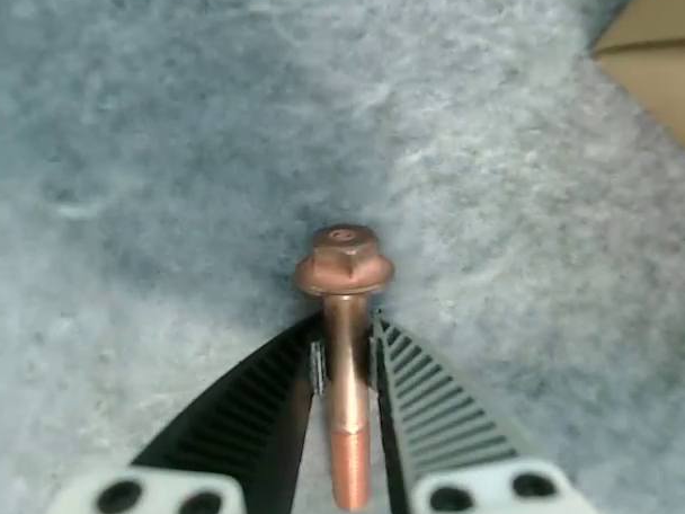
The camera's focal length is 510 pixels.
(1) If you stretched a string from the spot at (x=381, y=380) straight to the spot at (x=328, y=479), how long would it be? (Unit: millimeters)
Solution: 51 mm
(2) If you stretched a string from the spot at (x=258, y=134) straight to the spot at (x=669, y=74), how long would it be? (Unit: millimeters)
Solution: 89 mm
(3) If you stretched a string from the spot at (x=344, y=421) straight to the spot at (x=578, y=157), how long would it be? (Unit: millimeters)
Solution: 85 mm
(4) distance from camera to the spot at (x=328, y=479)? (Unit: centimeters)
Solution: 14 cm
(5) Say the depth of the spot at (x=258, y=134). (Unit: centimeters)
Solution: 11 cm
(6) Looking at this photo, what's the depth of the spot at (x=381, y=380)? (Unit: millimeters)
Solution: 108 mm
